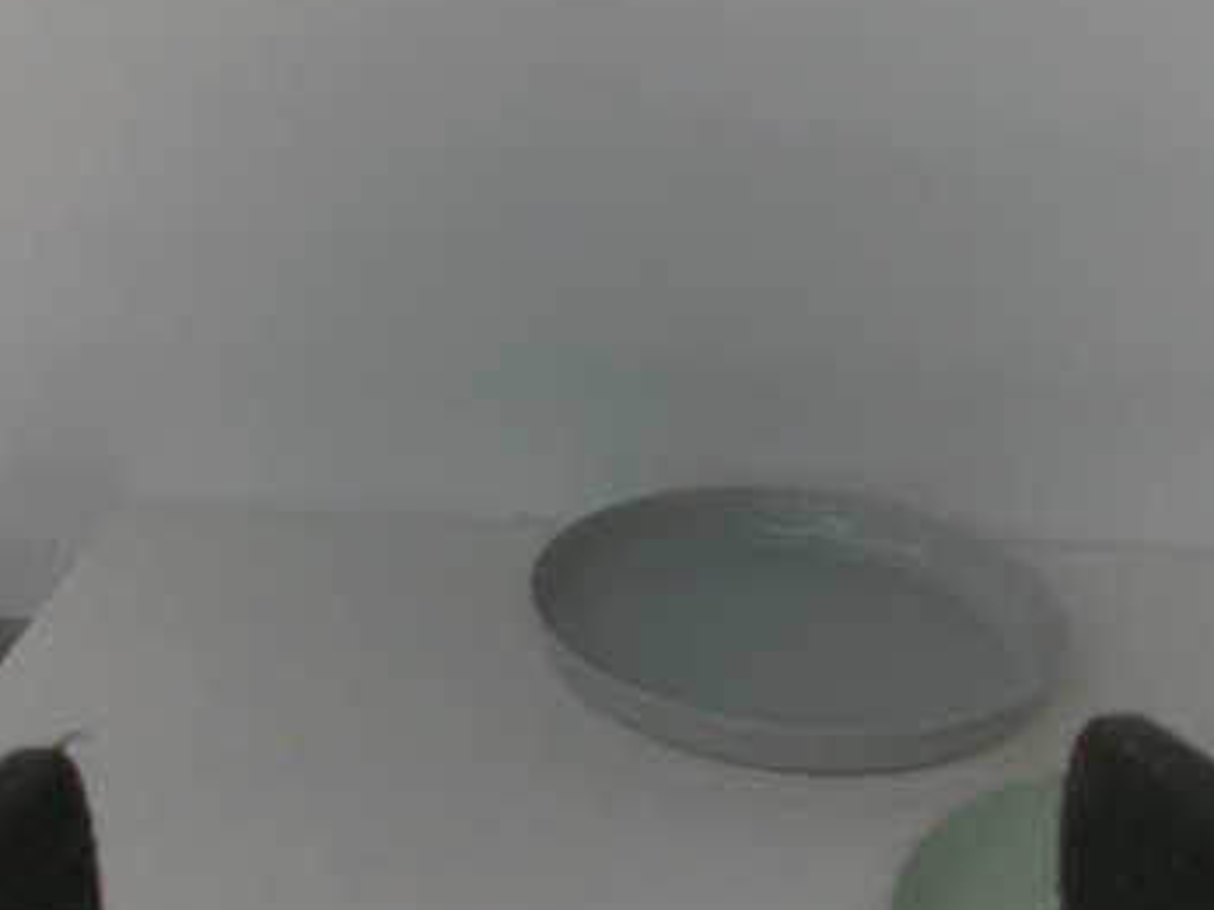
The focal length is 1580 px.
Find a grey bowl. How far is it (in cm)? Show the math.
Pixel: (795, 628)
Edges: (537, 606), (1060, 654)
Span in pixels = sqrt((1060 - 537)^2 + (654 - 606)^2) = 525 px
Real span ≈ 18.5 cm
Distance = focal length * real span / span in pixels = 1580 * 18.5 / 525 = 55.7 cm
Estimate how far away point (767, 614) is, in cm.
59.2
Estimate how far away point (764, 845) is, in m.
0.459
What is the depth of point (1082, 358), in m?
0.630
